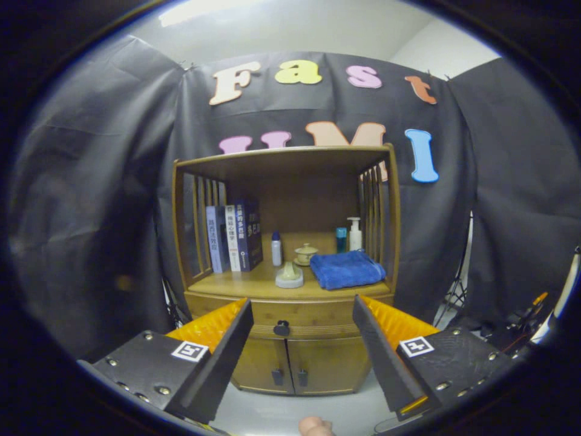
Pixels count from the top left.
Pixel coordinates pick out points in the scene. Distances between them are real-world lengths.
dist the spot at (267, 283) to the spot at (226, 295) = 13.1 cm
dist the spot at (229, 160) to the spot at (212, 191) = 25.8 cm
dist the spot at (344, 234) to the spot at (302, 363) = 51.4 cm
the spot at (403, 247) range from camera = 78.4 cm
